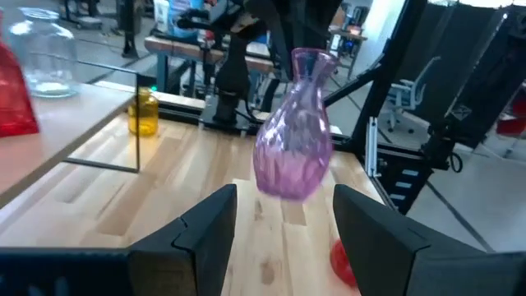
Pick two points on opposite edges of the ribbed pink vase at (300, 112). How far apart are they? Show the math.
Real span: about 11.4 cm
Edges: (283, 198), (314, 49)
Apparent span = sqrt((314 - 283)^2 + (198 - 49)^2) = 152 px
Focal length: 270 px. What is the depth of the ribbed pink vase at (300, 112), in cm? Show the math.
Depth = focal length * real span / apparent span = 270 * 11.4 / 152 = 20.2 cm
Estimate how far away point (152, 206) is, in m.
0.410
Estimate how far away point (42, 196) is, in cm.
38.0
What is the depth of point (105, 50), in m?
4.199
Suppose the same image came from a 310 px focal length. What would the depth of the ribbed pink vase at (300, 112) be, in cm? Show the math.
Depth = focal length * real span / apparent span = 310 * 11.4 / 152 = 23.2 cm
